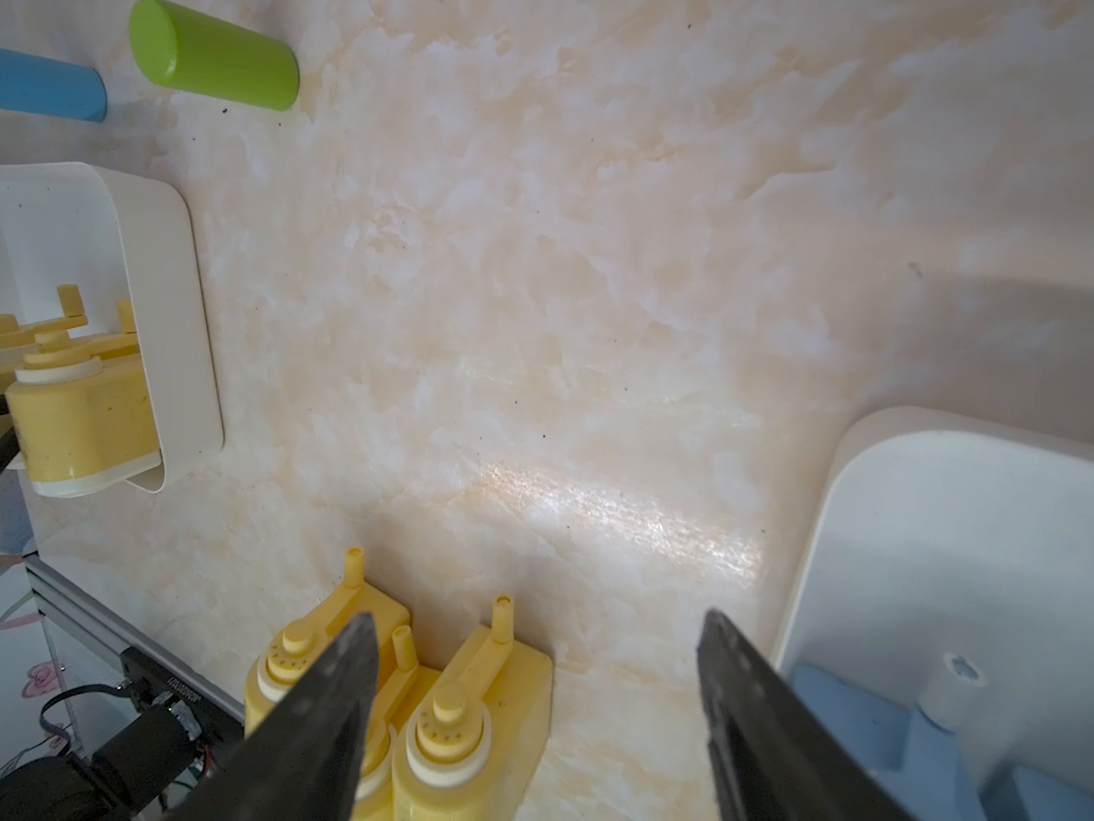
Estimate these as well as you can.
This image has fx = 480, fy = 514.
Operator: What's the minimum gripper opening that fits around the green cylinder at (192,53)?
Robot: 0.030 metres
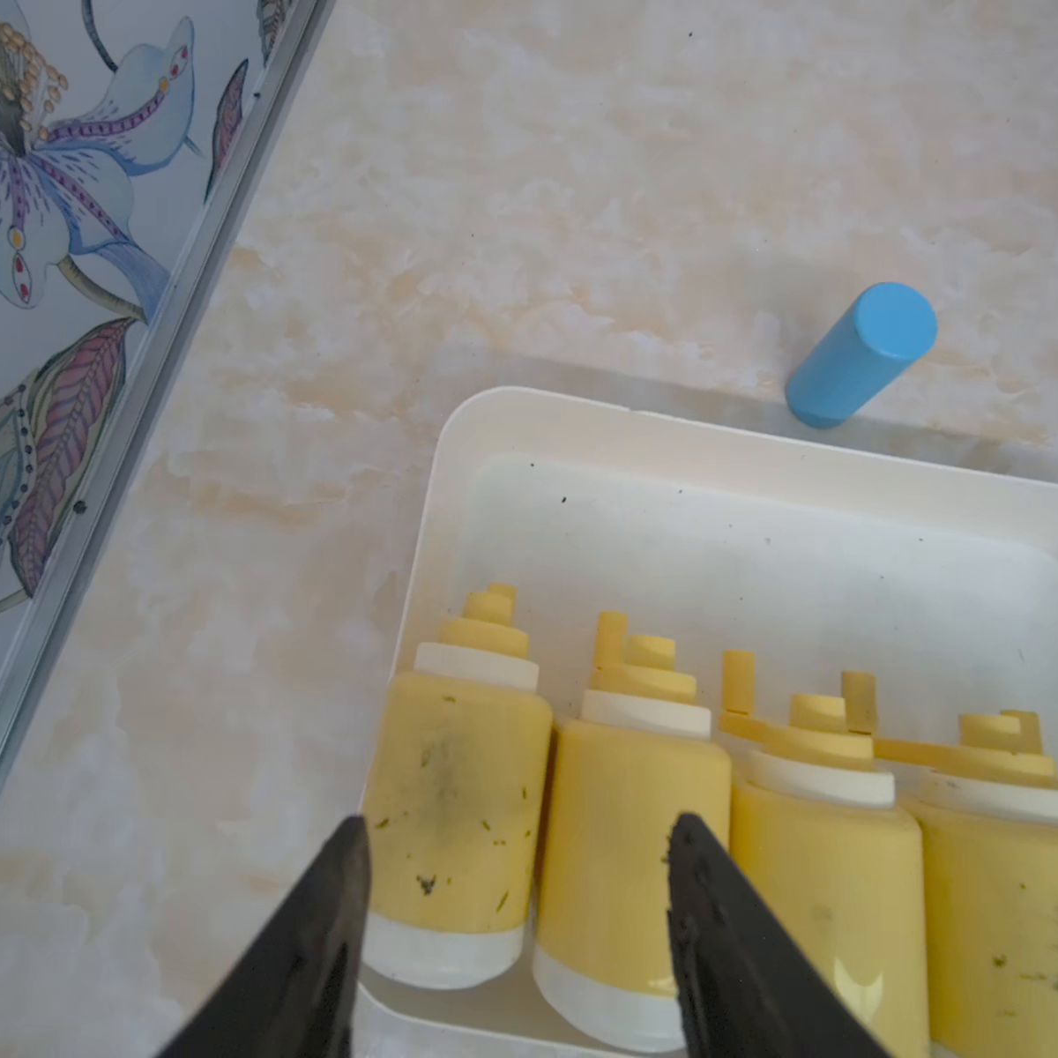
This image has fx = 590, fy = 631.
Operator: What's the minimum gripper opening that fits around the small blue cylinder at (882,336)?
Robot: 0.028 metres
